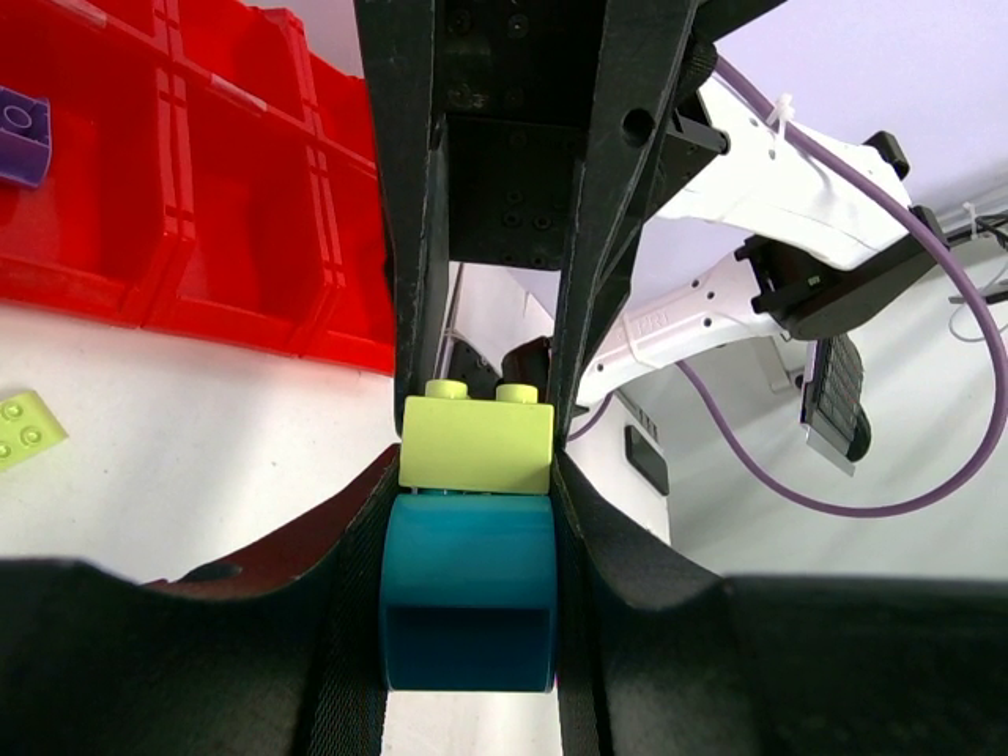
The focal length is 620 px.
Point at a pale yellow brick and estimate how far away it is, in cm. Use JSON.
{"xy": [24, 429], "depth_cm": 32.3}
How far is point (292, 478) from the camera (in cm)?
47.1
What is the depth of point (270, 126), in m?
0.474
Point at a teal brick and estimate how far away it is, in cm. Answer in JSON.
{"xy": [470, 591], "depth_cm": 10.3}
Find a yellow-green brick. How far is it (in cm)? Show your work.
Position in the image: (476, 444)
Opposite edges: (403, 432), (552, 442)
Span in the image = sqrt((552 - 403)**2 + (442 - 432)**2) = 149 px
Actual span ~ 3.0 cm
Depth = focal length * actual span / span in the image = 620 * 3.0 / 149 = 12.5 cm
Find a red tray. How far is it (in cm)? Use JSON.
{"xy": [237, 205], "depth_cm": 51.7}
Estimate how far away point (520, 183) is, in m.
0.178
